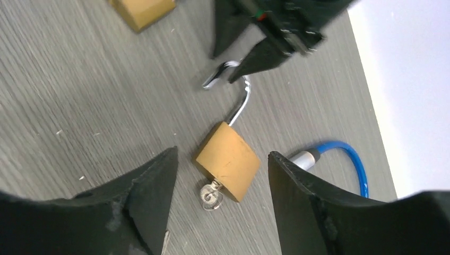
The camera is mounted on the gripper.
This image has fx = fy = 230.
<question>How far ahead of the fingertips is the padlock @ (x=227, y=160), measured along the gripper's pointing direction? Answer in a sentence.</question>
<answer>To be level with the padlock @ (x=227, y=160), the gripper must still advance 0.034 m.</answer>
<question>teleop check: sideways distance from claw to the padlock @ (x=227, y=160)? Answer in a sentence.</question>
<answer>The lateral move that lines the hand up with the padlock @ (x=227, y=160) is 0.004 m to the right.</answer>
